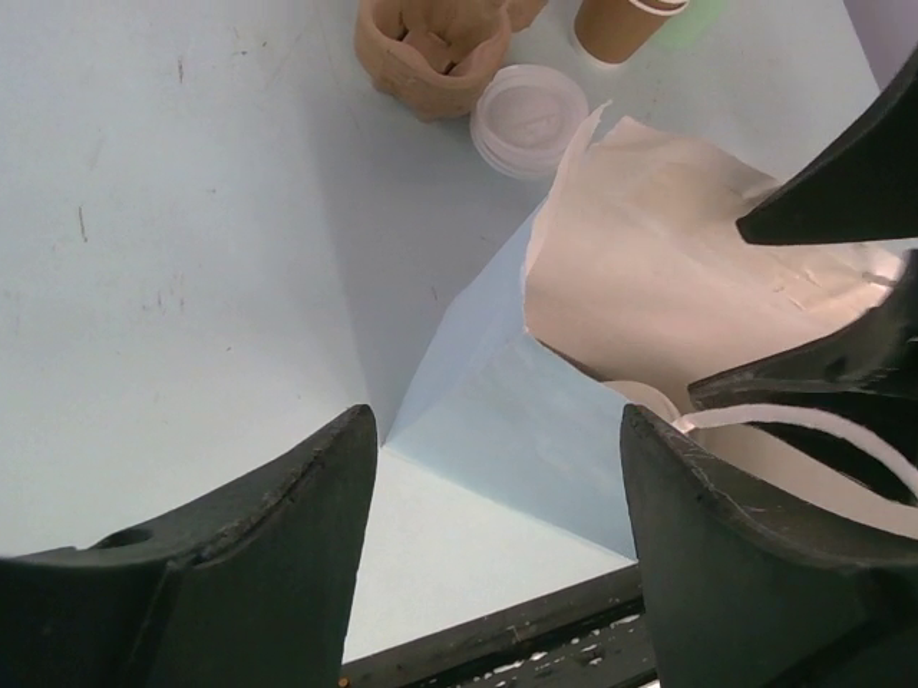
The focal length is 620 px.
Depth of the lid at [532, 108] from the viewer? Around 519 millimetres
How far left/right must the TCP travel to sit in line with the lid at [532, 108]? Right by 27 millimetres
